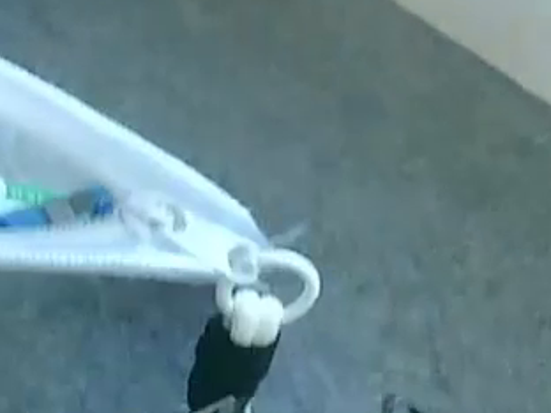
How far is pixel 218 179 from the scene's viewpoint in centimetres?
41.3

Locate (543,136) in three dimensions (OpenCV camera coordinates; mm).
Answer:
(161, -42, 478)

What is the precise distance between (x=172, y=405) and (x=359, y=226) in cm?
13.9

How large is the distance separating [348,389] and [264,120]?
0.586 feet

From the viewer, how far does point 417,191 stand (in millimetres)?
426

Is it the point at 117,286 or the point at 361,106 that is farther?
the point at 361,106

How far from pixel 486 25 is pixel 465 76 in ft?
0.122

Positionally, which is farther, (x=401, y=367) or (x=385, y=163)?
(x=385, y=163)

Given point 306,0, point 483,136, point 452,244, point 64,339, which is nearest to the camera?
point 64,339

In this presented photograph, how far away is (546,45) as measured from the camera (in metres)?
0.491

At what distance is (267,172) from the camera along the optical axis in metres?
0.421

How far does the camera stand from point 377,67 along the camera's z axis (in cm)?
50.5

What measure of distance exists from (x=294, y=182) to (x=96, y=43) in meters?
0.155

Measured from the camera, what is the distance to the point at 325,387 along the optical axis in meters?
0.328

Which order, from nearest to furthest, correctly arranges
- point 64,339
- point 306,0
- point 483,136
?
point 64,339 < point 483,136 < point 306,0

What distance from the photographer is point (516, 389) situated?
1.118 feet

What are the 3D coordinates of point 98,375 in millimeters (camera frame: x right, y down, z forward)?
(-72, 68, 320)

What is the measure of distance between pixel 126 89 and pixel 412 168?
165 millimetres

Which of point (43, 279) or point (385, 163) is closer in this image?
point (43, 279)

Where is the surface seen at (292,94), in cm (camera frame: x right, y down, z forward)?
(1.0, -6.5, 47.2)

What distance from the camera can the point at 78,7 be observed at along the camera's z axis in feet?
1.655

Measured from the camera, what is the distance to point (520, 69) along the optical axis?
0.512 metres

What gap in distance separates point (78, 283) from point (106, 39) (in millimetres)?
187
